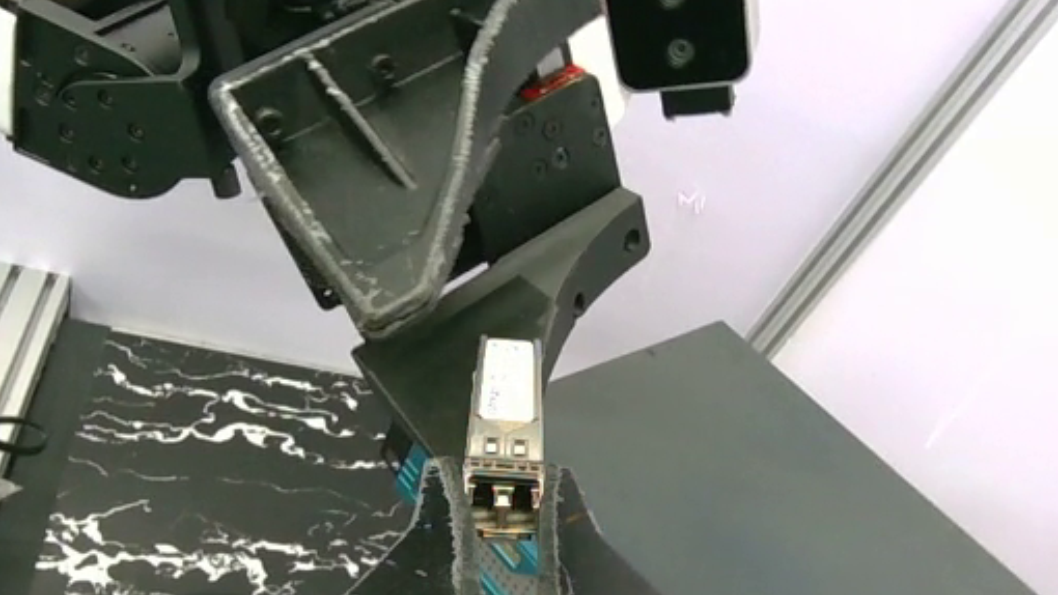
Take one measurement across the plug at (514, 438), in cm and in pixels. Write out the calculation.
Real size ≈ 1.3 cm
Edge pixels: (467, 438), (542, 438)
Size in the image = 542 - 467 = 75 px
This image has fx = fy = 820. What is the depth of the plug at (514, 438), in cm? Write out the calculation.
Depth = focal length × real size / size in the image = 820 × 1.3 / 75 = 14.2 cm
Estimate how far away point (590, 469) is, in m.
0.401
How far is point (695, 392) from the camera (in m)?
0.493
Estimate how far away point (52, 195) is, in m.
0.709
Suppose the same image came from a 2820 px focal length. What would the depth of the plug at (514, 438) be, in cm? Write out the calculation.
Depth = focal length × real size / size in the image = 2820 × 1.3 / 75 = 48.9 cm
